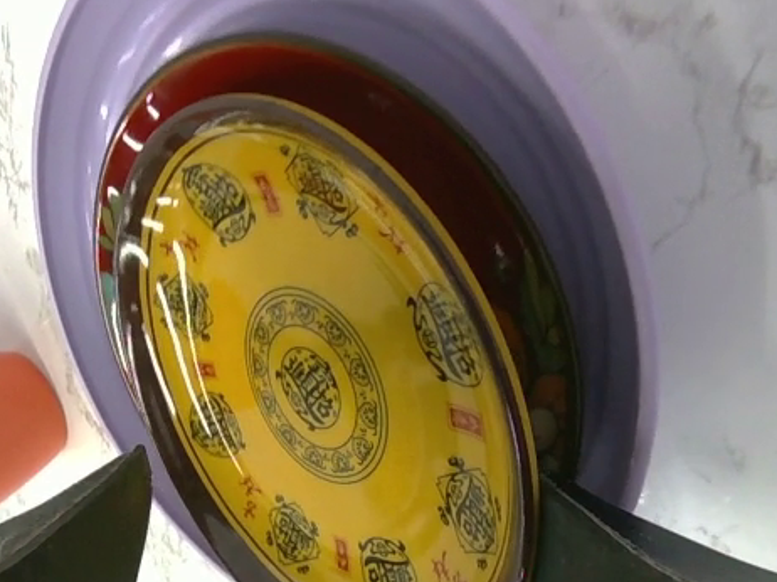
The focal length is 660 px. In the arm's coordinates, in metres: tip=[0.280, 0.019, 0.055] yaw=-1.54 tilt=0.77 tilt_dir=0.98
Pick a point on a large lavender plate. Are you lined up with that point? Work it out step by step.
Large lavender plate: pixel (448, 31)
Where the gripper would land if lowered straight down: (344, 453)
Error right in the picture ≈ 0.002 m
Error up in the picture ≈ 0.089 m
Picture right, in the arm's axes = (cos(yaw), sin(yaw)) = (cos(-1.54), sin(-1.54)) = (0.031, -1.000)
Picture up, in the arm's axes = (-sin(yaw), cos(yaw)) = (1.000, 0.031)
Move = error right · picture right + error up · picture up = 0.002 · (0.031, -1.000) + 0.089 · (1.000, 0.031) = (0.089, 0.001) m
Goal = tip + move = (0.280, 0.019) + (0.089, 0.001) = (0.369, 0.020) m
Length of the move = √(0.089² + 0.001²) = 0.089 m
Lined up (within 0.02 m)? 0.089 ≥ 0.02, so no
